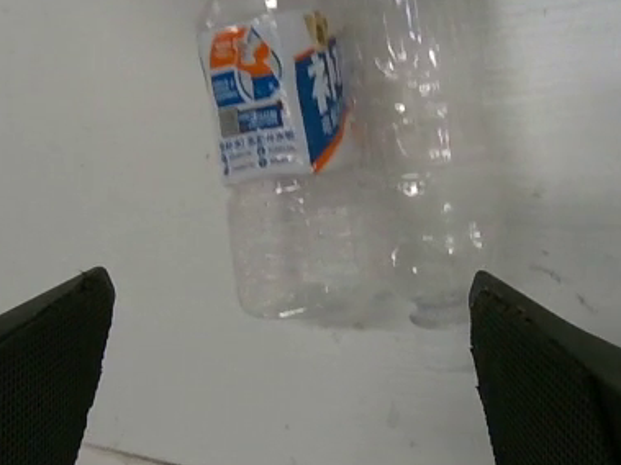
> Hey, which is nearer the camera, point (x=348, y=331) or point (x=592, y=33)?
point (x=592, y=33)
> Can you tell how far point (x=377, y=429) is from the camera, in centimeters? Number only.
35.7
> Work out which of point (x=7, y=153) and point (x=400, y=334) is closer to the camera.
point (x=400, y=334)
